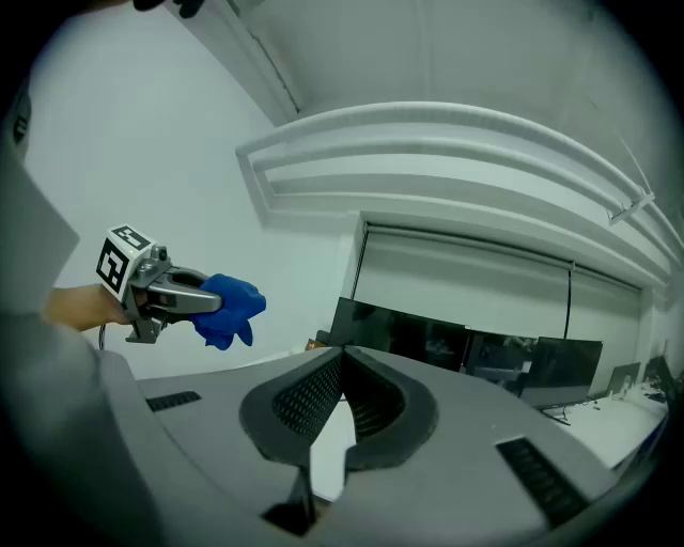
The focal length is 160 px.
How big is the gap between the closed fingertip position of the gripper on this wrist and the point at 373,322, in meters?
0.679

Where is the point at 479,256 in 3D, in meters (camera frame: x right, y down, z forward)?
(0.976, -0.090, 0.962)

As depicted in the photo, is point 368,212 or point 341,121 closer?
point 341,121

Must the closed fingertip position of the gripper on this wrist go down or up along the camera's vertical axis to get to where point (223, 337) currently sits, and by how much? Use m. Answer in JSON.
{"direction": "down", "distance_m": 0.056}

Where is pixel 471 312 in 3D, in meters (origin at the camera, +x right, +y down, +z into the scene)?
(0.868, 0.293, 0.910)

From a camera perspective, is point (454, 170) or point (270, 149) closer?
point (454, 170)

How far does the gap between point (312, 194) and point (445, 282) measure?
1230 millimetres

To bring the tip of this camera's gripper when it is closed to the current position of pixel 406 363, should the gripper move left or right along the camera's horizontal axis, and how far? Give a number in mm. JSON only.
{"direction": "right", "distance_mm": 44}

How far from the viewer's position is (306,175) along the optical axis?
3.786 ft

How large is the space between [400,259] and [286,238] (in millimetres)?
903

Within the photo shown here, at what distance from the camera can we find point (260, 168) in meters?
1.110

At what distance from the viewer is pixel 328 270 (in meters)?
1.086

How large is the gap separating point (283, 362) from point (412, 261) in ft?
3.819

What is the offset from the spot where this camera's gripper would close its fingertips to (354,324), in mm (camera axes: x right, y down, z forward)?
(58, 216, 660)

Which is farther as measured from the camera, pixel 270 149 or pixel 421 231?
pixel 270 149

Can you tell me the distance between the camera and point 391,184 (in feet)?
3.312

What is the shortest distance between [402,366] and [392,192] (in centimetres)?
120.1

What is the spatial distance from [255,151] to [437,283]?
1.598 meters

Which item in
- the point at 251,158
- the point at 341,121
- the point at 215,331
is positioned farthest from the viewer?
the point at 251,158

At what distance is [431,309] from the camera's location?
1004 mm

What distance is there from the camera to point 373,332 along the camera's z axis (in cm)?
72.8

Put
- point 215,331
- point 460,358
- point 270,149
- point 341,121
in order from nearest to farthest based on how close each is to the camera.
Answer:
point 215,331, point 460,358, point 341,121, point 270,149

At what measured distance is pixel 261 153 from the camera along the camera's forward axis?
1137 mm

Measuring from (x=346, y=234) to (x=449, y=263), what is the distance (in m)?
0.754

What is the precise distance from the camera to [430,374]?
2.71 inches

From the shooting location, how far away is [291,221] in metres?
1.291

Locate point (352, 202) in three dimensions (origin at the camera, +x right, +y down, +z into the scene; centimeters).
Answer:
(6.1, -49.0, 112.9)
